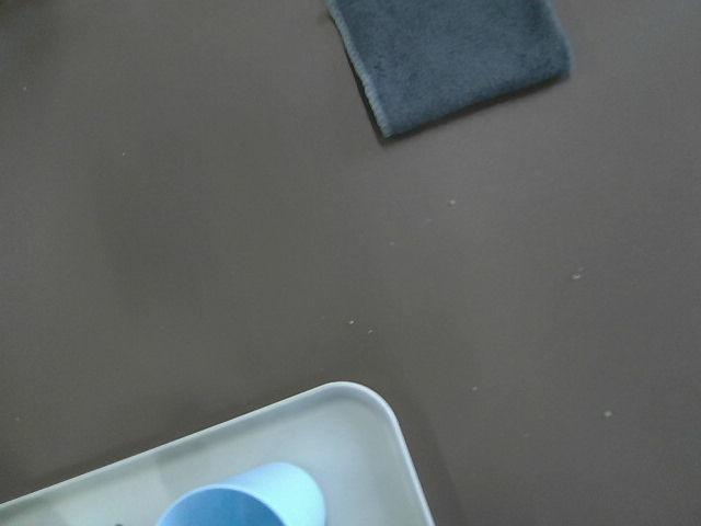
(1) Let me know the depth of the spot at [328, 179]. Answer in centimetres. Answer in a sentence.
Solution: It's roughly 32.9cm from the lens.
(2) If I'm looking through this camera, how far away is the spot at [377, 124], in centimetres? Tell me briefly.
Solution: Maybe 32.7cm.
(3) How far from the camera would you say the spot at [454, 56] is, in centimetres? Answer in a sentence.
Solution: It's about 31.3cm away.
